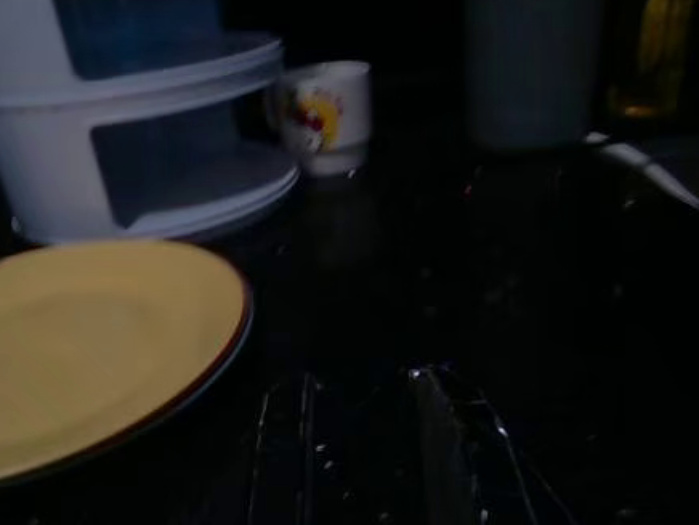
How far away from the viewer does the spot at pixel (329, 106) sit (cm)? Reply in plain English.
The depth is 54.4 cm.
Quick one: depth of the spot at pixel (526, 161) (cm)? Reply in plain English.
Maybe 55.7 cm.
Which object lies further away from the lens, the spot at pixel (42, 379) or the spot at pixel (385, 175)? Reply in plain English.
The spot at pixel (385, 175) sits farther back.
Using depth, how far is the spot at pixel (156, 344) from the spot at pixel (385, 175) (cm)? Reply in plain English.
Somewhere around 29.5 cm.
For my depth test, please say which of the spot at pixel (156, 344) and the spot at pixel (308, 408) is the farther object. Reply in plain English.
I'd go with the spot at pixel (156, 344).
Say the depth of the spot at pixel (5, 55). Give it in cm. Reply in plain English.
The depth is 40.0 cm.
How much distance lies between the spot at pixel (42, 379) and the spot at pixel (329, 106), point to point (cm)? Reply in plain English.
It's about 33.2 cm.
